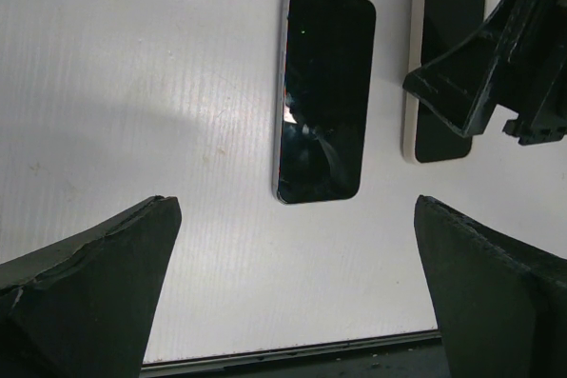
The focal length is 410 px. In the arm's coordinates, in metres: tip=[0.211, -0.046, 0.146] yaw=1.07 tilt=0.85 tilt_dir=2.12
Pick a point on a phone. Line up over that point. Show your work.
Phone: pixel (329, 20)
Where the gripper would land: (197, 154)
Gap right in the picture: about 0.090 m
Gap up in the picture: about 0.086 m
Picture right, in the arm's axes = (cos(yaw), sin(yaw)) = (cos(1.07), sin(1.07)) = (0.480, 0.877)
Picture up, in the arm's axes = (-sin(yaw), cos(yaw)) = (-0.877, 0.480)
Move = gap right * picture right + gap up * picture up = 0.090 * (0.480, 0.877) + 0.086 * (-0.877, 0.480) = (-0.032, 0.120) m
Target = tip + move = (0.211, -0.046) + (-0.032, 0.120) = (0.179, 0.074) m
Length of the move = sqrt((-0.032)^2 + 0.120^2) = 0.124 m
Lined up before moving (within 0.02 m)? 0.124 >= 0.02, so no
